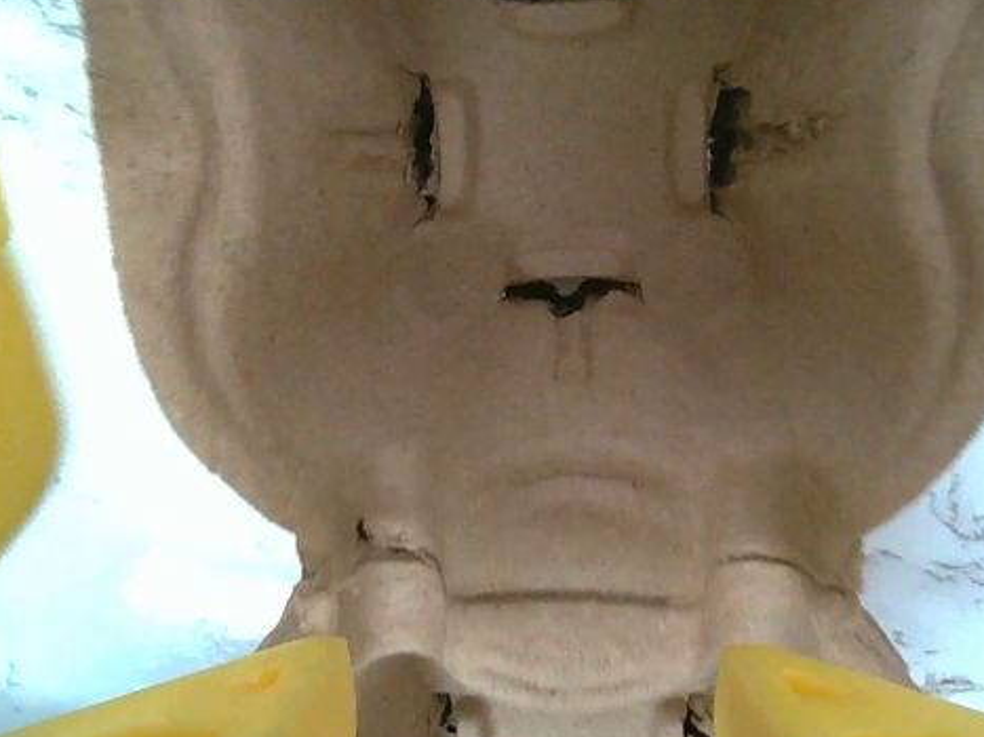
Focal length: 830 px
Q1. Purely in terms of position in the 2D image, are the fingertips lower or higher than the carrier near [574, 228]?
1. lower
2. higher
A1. 1. lower

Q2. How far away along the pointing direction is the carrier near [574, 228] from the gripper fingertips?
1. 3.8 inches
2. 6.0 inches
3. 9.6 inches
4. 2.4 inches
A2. 4. 2.4 inches

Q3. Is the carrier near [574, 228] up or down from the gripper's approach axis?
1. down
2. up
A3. 2. up

